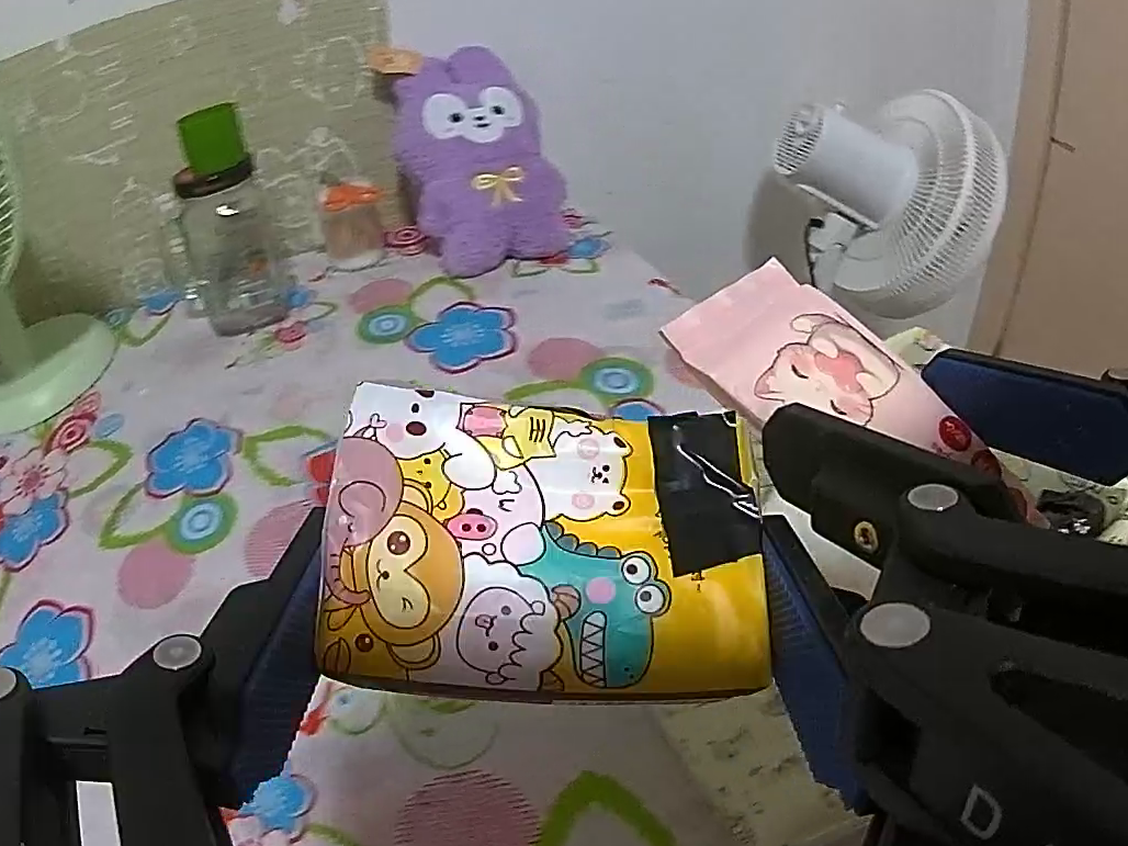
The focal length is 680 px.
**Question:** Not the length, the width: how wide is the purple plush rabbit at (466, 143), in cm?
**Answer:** 12.1 cm

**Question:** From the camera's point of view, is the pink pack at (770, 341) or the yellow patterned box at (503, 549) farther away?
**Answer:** The pink pack

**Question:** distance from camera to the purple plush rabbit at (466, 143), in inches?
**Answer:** 22.4 in

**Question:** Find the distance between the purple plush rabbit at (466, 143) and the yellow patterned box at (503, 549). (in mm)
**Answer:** 514 mm

